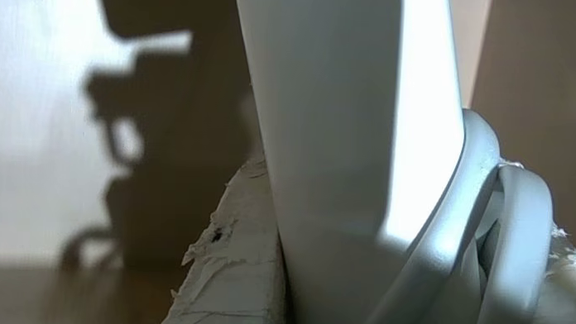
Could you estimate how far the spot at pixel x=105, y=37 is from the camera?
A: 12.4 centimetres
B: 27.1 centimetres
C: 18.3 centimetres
B
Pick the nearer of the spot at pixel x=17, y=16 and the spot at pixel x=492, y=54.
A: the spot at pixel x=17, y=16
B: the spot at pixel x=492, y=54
A
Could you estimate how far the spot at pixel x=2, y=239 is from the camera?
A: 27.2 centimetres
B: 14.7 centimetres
A
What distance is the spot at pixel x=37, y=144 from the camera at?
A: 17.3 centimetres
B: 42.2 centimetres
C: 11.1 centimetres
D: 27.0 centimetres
D
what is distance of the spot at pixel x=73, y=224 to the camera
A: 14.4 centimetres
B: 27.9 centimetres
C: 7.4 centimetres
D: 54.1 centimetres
B
